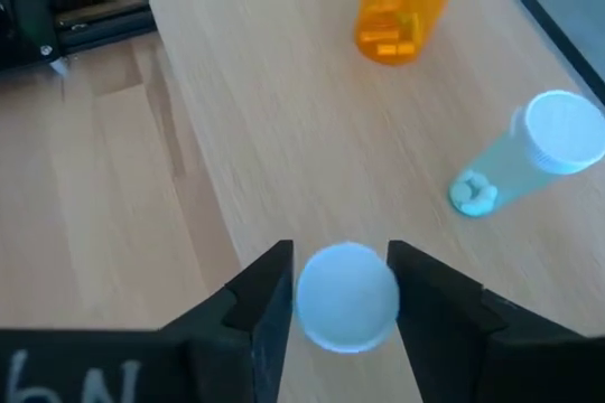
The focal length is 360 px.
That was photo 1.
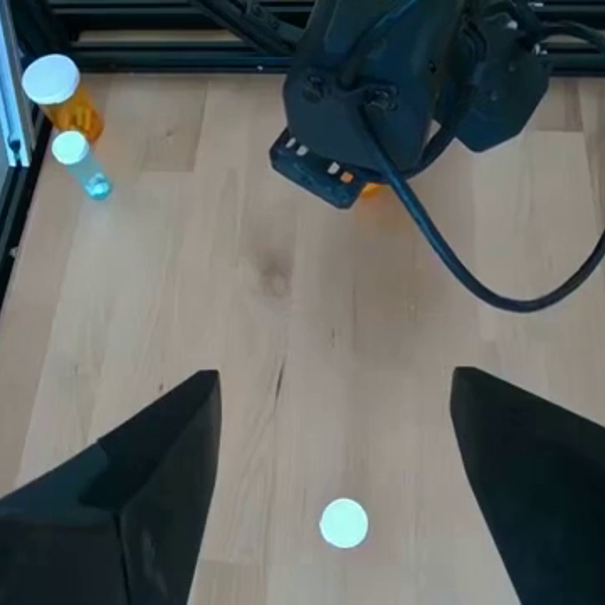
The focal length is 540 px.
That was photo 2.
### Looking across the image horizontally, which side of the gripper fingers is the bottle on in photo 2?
left

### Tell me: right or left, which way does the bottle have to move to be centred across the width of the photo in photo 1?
left

